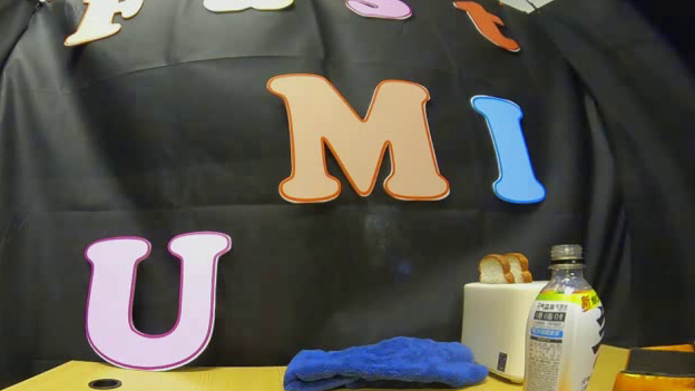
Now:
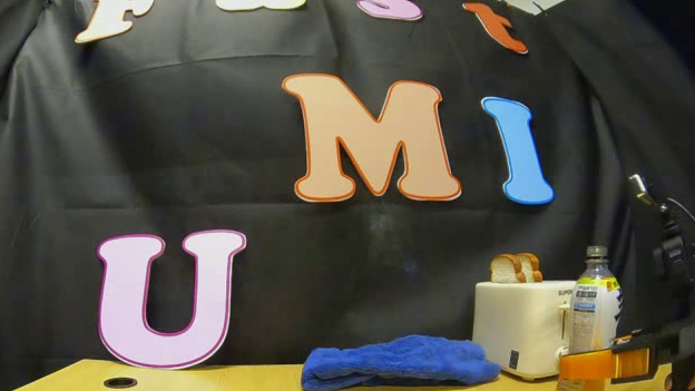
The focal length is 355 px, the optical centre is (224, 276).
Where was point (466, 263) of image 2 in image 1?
[454, 263]
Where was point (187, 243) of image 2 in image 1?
[173, 245]
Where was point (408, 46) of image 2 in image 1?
[396, 45]
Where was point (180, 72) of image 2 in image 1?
[167, 74]
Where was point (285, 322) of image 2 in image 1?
[273, 323]
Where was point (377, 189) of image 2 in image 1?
[362, 190]
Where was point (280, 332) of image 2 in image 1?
[268, 333]
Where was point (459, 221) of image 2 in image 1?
[448, 221]
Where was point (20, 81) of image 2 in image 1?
[10, 85]
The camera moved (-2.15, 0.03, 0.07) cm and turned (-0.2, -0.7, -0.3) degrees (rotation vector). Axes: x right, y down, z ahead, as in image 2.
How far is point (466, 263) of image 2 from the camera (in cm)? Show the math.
In image 1: (454, 263)
Lens distortion: too large to triangulate
Estimated depth ≈ 68.0 cm
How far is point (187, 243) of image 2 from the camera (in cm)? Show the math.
In image 1: (173, 245)
Lens distortion: small
With the camera's turn undone = (173, 245) rotated by (0.2, 0.7, 0.3) degrees = (178, 244)
Shift in x = 178 − 187 = -9 px, too small to triangulate
Estimated depth ≈ 75.4 cm
